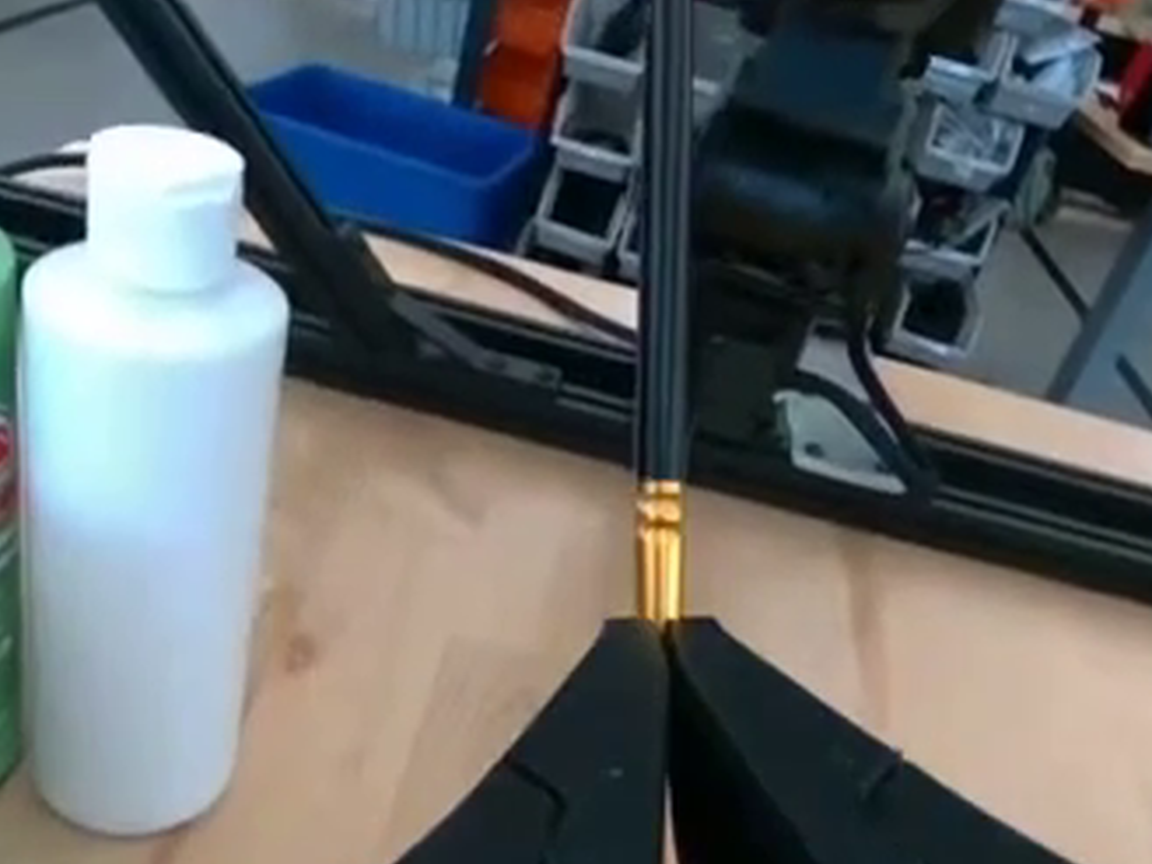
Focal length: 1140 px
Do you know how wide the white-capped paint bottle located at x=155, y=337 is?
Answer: 0.046 meters
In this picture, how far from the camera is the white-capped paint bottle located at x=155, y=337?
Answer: 0.205 meters
